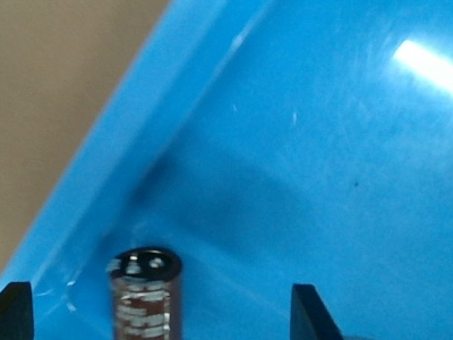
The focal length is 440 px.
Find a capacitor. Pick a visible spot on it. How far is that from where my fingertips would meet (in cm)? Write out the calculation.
Where the fingertips would meet: at (161, 308), depth ~ 16.4 cm
Capacitor: at (145, 330), depth ~ 16.0 cm
Forward = object depth - fingertip depth = 16.0 - 16.4 = -0.4 cm
Right of the fingertips ~ -0.6 cm
Down from the fingertips ~ 0.7 cm
Straight-line distance = sqrt(forward**2 + right**2 + down**2) = sqrt((-0.4)**2 + (-0.6)**2 + 0.7**2) = 1.0 cm
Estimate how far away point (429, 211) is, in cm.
16.7
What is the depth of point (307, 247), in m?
0.178
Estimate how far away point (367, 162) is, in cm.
16.5
